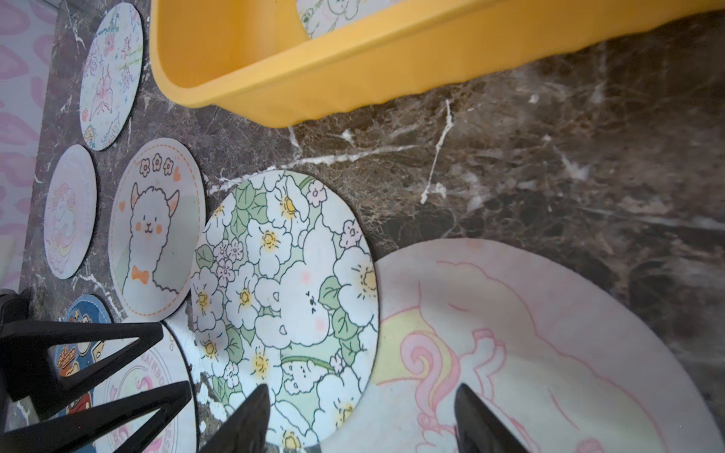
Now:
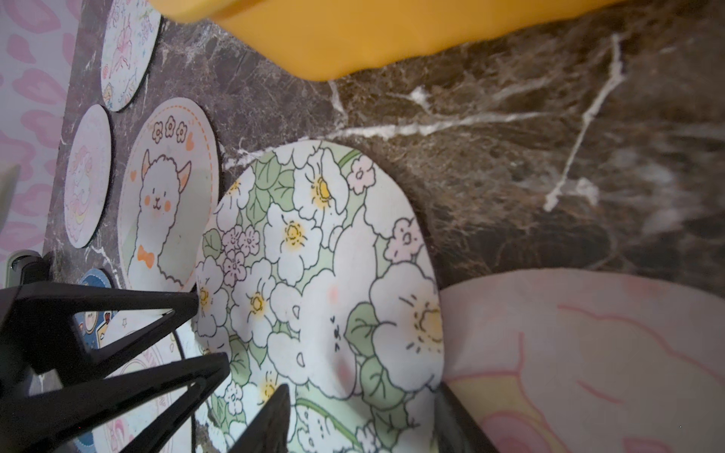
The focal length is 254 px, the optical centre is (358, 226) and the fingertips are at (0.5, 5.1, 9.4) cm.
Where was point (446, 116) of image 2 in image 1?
[364, 148]
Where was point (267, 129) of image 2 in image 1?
[242, 161]
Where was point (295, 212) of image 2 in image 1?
[269, 223]
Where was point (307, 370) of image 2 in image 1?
[289, 335]
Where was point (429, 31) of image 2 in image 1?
[342, 102]
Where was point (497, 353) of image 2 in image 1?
[407, 296]
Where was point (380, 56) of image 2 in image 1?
[316, 113]
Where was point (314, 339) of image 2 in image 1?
[293, 311]
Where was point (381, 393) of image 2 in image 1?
[345, 329]
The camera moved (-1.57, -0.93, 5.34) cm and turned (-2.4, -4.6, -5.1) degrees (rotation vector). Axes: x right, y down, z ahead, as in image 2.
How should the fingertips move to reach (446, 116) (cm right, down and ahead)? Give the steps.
In image 1: (364, 148)
Lens distortion: small
With the camera's turn undone = (364, 148) rotated by (2.4, 4.6, 5.1) degrees = (392, 137)
Parallax in x = 392 - 446 = -54 px
Pixels from centre = 392 - 358 = 34 px
Depth = (focal length × move right - pixels from centre × move ahead) / parallax = (254 × (-1.57) - 34 × 5.34) / (-54) = (-398.78 - 181.56) / (-54) = -580.34 / (-54) = 10.7 cm
Right of the camera ≈ 3.7 cm
Down from the camera ≈ -4.4 cm
From the fingertips = (right, down, depth) - fingertips = (3.7, -4.4, 10.7) - (0.5, 5.1, 9.4) = (3.2, -9.5, 1.3) cm
Would closing now pinch that exact spot? no
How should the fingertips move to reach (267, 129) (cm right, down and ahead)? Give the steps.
In image 1: (242, 161)
Lens distortion: small, but non-square pixels can throw off triangulation
Estimated depth ≈ 16.3 cm
Right of the camera ≈ -5.9 cm
Down from the camera ≈ -5.8 cm
From the fingertips = (right, down, depth) - fingertips = (-5.9, -5.8, 16.3) - (0.5, 5.1, 9.4) = (-6.4, -10.9, 6.9) cm
Would closing now pinch that exact spot? no
